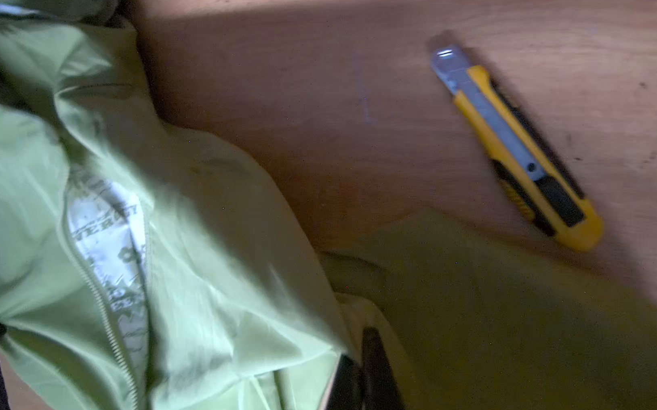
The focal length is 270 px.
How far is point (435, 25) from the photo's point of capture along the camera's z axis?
0.180m

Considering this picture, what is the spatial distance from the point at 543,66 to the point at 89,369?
0.419 m

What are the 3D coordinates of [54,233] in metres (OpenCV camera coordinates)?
(-0.227, 0.021, 0.258)

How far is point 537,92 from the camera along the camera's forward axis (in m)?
0.164

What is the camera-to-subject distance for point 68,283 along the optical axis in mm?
259

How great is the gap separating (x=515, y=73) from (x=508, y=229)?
0.103 metres

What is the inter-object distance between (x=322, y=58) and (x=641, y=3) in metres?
0.208

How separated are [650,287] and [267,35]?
0.336 meters

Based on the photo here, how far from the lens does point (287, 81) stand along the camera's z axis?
23.3 centimetres

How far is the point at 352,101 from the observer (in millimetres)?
215

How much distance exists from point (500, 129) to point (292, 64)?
16.9 centimetres

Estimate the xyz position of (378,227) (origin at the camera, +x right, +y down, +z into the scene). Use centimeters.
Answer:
(4.3, 1.7, 22.4)

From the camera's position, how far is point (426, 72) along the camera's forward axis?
18.9 centimetres

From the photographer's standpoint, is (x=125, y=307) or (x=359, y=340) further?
(x=125, y=307)

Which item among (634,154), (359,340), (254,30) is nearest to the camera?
(359,340)

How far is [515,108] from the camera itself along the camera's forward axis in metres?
0.161

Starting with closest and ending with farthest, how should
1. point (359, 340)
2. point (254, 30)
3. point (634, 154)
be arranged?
point (359, 340)
point (634, 154)
point (254, 30)

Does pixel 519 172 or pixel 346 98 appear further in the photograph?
pixel 346 98

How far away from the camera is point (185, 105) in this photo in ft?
0.917

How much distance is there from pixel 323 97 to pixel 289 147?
0.051 metres

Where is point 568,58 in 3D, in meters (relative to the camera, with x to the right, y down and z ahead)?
(0.156, -0.089, 0.154)

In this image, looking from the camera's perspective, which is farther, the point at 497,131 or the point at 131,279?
the point at 131,279

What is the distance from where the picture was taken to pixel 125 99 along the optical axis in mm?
240
